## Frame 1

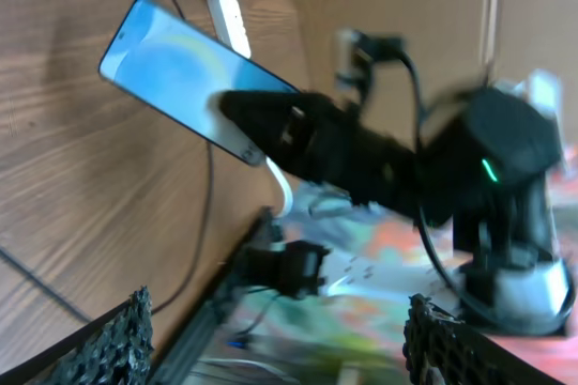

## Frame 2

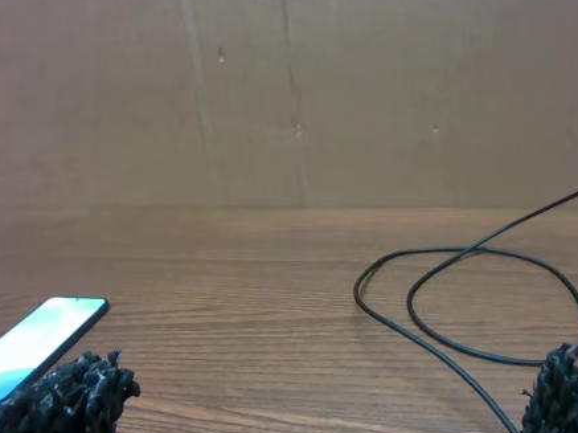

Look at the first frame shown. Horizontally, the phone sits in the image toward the left.
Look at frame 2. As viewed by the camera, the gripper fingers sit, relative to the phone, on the right.
